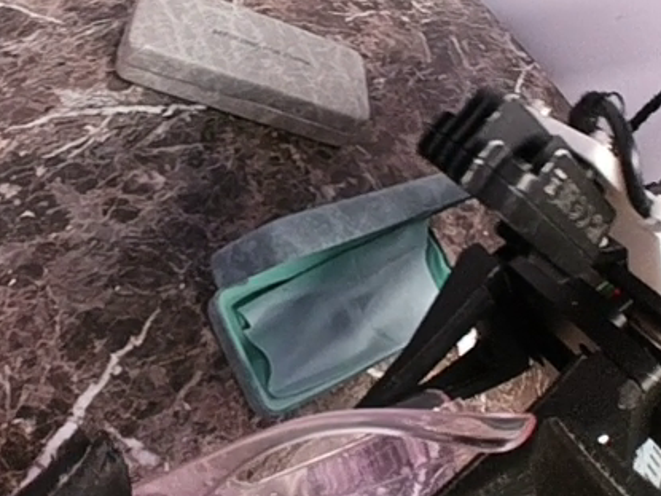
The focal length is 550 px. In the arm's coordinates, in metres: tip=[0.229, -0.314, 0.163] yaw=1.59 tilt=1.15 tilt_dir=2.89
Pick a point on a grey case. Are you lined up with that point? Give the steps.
Grey case: at (198, 48)
Spot straight below the gripper: (152, 491)
Error right in the image ≈ -0.017 m (as if seen from straight overhead; perspective puts the point's pixel right of the landing spot)
Error up in the image ≈ 0.227 m
Image right, in the arm's axes = (cos(yaw), sin(yaw)) = (cos(1.59), sin(1.59)) = (-0.019, 1.000)
Image up, in the arm's axes = (-sin(yaw), cos(yaw)) = (-1.000, -0.019)
Move = error right × image right + error up × image up = -0.017 × (-0.019, 1.000) + 0.227 × (-1.000, -0.019) = (-0.227, -0.021) m
New position = tip + move = (0.229, -0.314) + (-0.227, -0.021) = (0.002, -0.335) m
Length of the move = √((-0.227)² + (-0.021)²) = 0.228 m
Lined up (within 0.02 m)? 0.228 ≥ 0.02, so no
